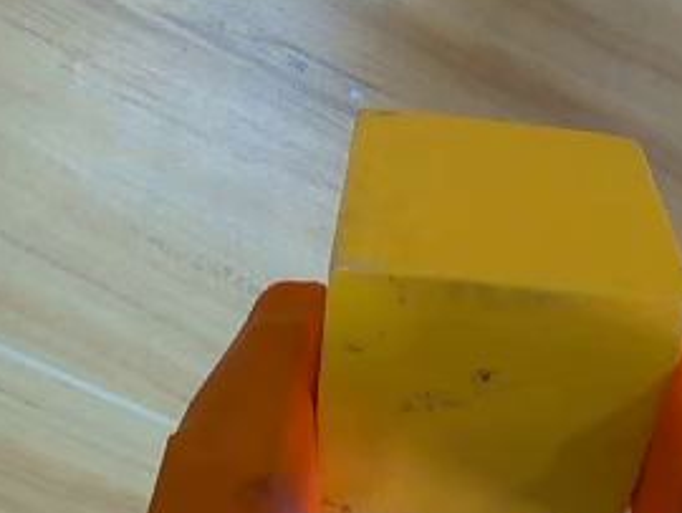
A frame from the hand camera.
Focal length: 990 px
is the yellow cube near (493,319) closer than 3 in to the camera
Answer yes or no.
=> No.
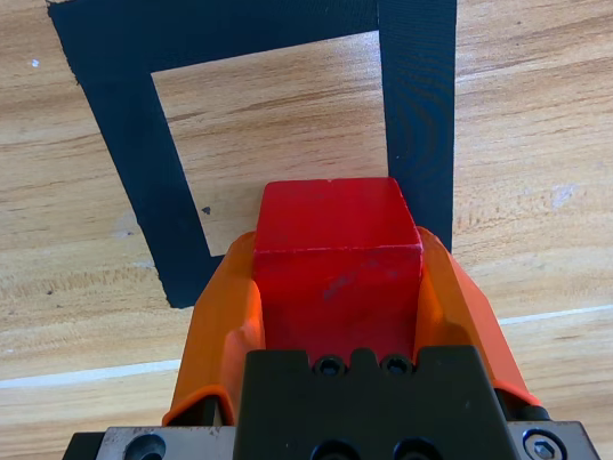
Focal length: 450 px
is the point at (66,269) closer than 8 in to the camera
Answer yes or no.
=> Yes.
